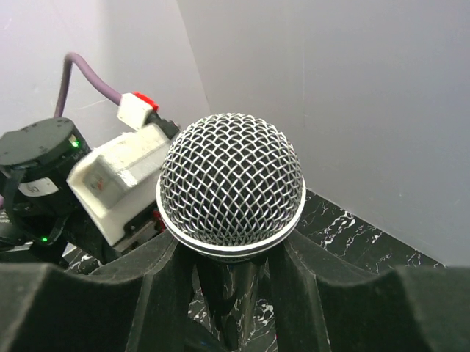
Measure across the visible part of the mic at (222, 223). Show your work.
Real size: about 4.3 cm
Edges: (156, 195), (273, 245)
Size in the image = sqrt((273 - 156)^2 + (245 - 195)^2) = 127 px
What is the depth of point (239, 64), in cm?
75.6
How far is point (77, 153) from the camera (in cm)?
20.2
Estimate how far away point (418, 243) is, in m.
0.616
